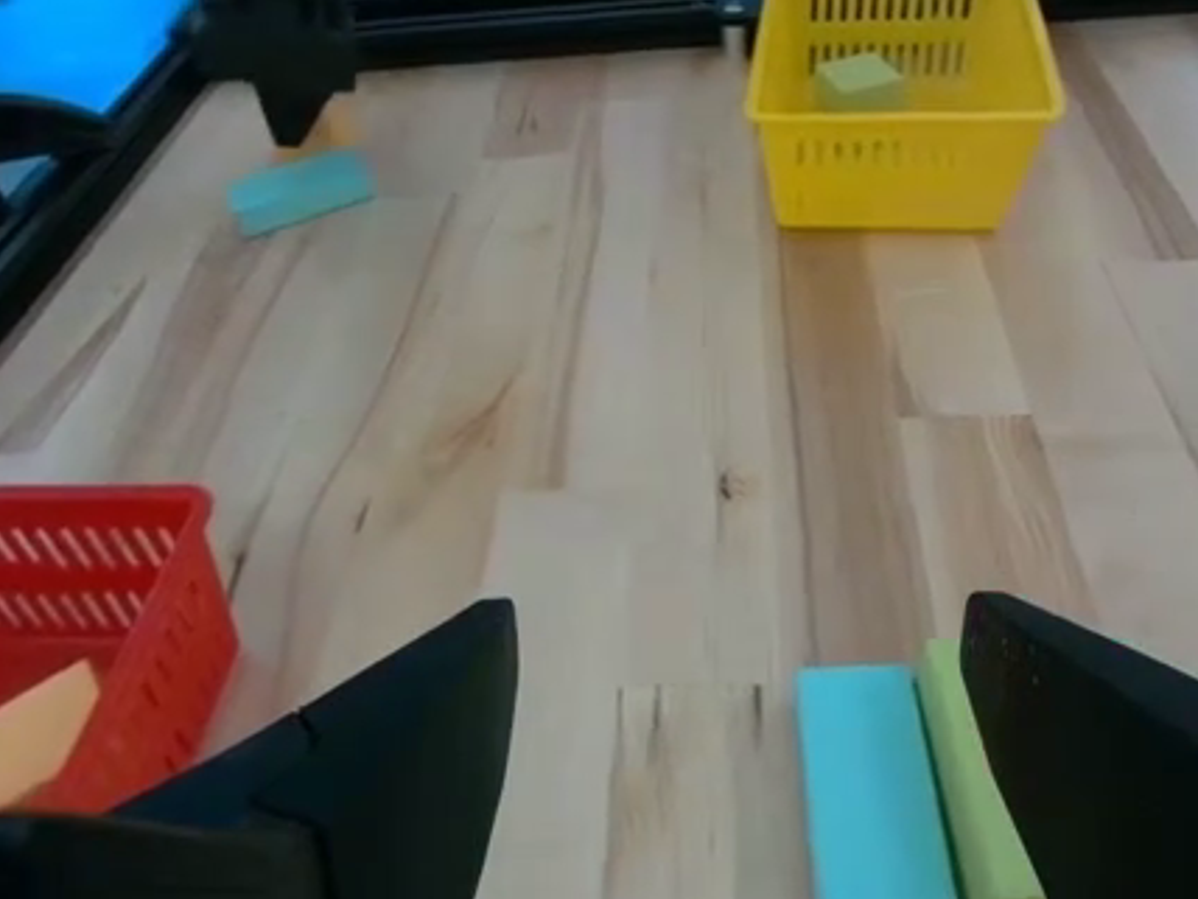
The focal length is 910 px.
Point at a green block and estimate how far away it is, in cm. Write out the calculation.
Pixel: (860, 79)
Edges: (813, 82), (902, 82)
Apparent size = 902 - 813 = 89 px
Physical size ≈ 4.0 cm
Depth = focal length × physical size / apparent size = 910 × 4.0 / 89 = 40.9 cm
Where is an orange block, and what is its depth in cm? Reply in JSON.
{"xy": [32, 729], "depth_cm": 21.6}
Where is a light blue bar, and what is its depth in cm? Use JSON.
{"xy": [874, 802], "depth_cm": 20.4}
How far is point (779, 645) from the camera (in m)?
0.251
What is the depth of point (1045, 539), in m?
0.267
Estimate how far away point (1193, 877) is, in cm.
6.7
